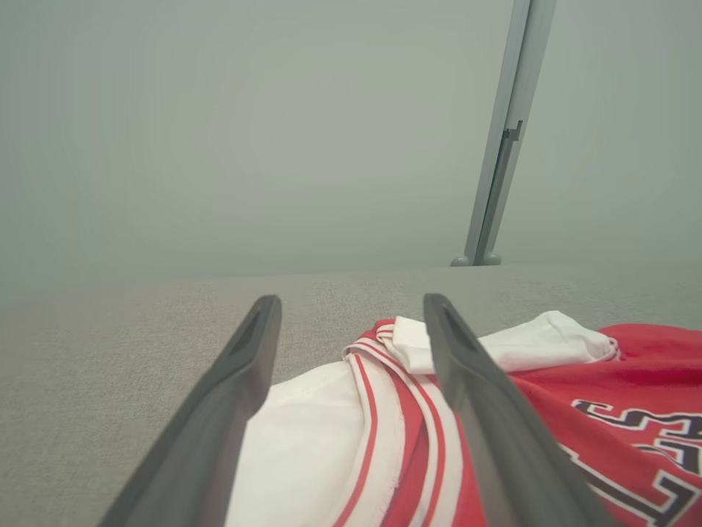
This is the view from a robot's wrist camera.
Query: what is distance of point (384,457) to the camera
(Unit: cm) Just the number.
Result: 16.7
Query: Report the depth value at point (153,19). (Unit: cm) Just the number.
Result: 48.3
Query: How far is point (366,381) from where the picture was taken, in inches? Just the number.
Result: 8.5
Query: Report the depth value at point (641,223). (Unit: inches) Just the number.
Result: 29.8
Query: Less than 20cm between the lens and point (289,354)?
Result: no
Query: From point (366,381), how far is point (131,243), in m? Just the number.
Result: 0.549
